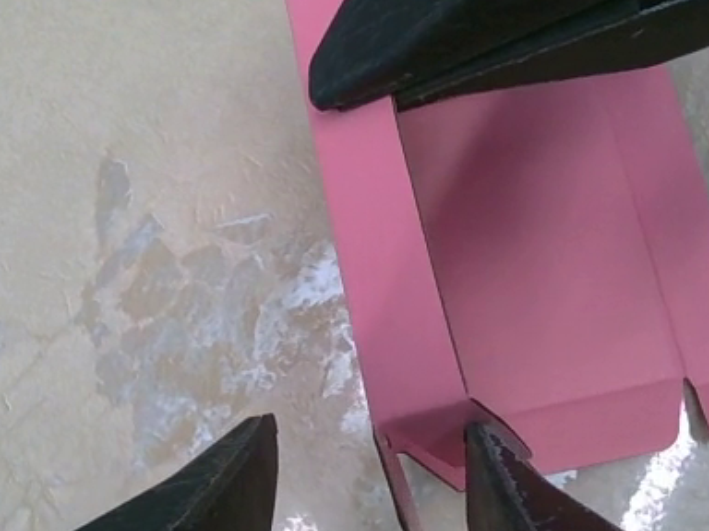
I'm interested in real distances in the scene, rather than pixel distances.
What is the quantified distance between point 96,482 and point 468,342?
13.9cm

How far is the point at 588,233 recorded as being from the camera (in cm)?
24.6

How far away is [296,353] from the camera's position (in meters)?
0.255

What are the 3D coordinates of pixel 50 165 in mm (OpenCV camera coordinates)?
(-115, -38, 285)

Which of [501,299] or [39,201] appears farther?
[39,201]

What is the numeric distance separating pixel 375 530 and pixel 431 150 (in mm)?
134

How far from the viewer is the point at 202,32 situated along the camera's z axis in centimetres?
28.8

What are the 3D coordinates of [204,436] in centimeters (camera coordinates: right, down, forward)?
(-5.2, 6.0, 25.3)

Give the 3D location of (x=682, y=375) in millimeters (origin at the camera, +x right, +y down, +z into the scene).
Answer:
(110, 37, 231)

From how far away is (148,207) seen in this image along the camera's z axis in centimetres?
27.5

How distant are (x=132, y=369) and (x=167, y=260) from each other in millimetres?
41

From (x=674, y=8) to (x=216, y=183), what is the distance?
182mm

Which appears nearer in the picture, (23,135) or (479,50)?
(479,50)

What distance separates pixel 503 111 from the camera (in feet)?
0.855

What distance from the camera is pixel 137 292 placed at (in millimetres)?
268

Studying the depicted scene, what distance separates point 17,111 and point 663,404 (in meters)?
0.264

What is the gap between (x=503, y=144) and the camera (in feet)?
0.846

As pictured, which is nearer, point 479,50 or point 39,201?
point 479,50

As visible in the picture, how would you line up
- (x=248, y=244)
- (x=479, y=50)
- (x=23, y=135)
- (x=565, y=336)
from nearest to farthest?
1. (x=479, y=50)
2. (x=565, y=336)
3. (x=248, y=244)
4. (x=23, y=135)

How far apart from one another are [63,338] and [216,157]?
0.087 metres

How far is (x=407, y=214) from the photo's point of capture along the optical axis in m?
0.145

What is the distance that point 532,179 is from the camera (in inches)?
9.97

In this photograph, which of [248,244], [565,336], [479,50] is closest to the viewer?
[479,50]
